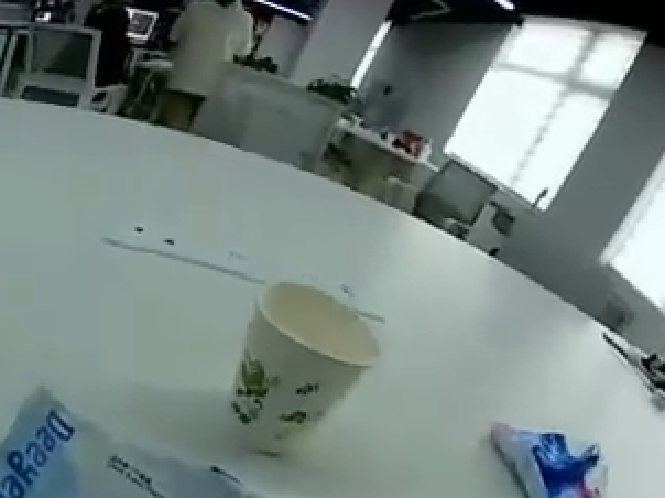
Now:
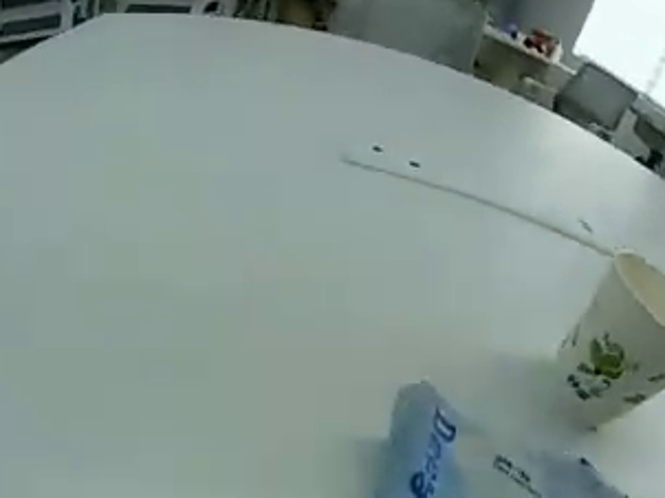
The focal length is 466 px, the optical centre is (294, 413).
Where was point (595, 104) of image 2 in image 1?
[457, 200]
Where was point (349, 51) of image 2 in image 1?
[175, 145]
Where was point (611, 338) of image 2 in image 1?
[252, 357]
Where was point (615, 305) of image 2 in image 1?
[254, 326]
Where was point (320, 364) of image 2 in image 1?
[2, 390]
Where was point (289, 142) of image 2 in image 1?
[62, 224]
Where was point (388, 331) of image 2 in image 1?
[70, 369]
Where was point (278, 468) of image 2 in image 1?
out of view
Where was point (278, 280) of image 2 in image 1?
out of view
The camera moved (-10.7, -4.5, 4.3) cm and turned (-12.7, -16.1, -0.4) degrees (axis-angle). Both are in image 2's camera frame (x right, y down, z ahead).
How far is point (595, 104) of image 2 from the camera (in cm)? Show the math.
In image 1: (457, 200)
Lens distortion: too large to triangulate
Estimated depth ≈ 191.1 cm
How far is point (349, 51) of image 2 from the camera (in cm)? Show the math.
In image 1: (175, 145)
Lens distortion: too large to triangulate
Estimated depth ≈ 57.5 cm
